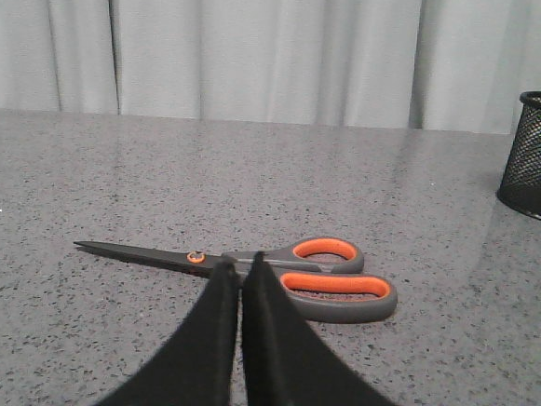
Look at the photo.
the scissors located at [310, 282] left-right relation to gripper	right
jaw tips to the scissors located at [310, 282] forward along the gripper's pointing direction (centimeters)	13.5
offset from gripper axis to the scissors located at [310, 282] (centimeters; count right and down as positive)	(4.2, 9.1)
